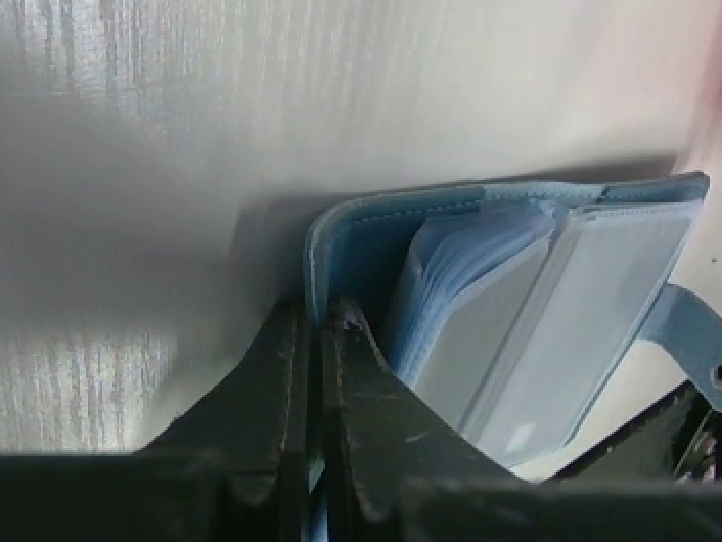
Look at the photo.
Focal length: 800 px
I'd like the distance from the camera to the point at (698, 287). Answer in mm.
Roughly 322 mm.
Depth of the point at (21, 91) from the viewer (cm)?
Maybe 8.9 cm.
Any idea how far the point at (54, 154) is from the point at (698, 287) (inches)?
Somewhere around 11.1 in.
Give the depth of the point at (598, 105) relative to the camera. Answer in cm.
I'd say 18.3 cm.
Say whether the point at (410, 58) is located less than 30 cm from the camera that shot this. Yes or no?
yes
